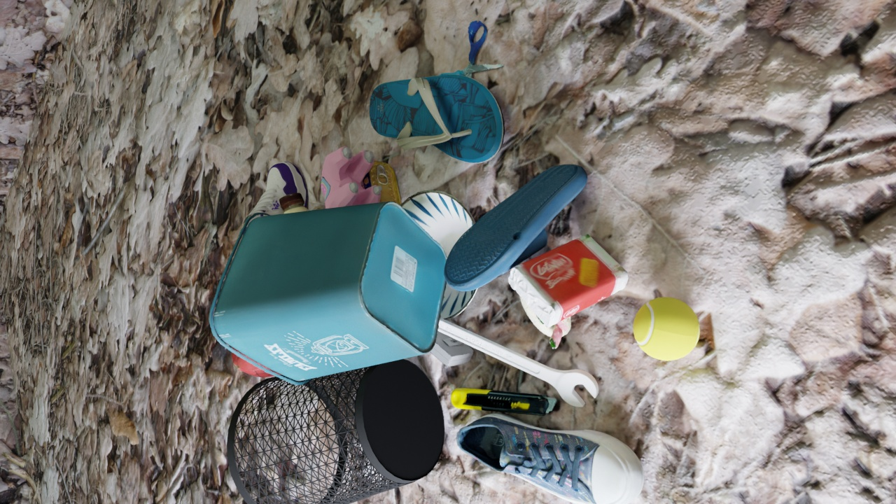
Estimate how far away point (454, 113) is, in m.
0.908
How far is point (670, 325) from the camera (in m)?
0.632
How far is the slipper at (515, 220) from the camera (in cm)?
76.0
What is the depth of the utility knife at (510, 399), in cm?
83.0
